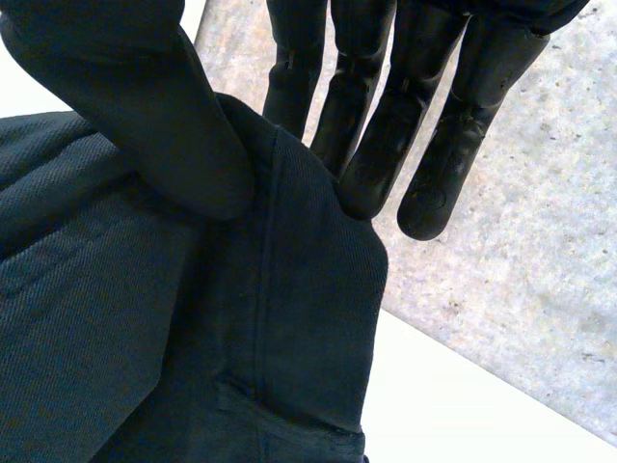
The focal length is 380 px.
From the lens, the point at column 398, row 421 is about 43.4 cm away.
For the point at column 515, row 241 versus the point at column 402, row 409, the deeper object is the point at column 515, row 241.
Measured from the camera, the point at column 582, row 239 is 57.4 cm away.
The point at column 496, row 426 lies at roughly 50.0 cm from the camera.
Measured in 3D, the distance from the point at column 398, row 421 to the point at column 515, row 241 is 36.0 cm.
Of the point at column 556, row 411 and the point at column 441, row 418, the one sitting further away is the point at column 556, row 411.
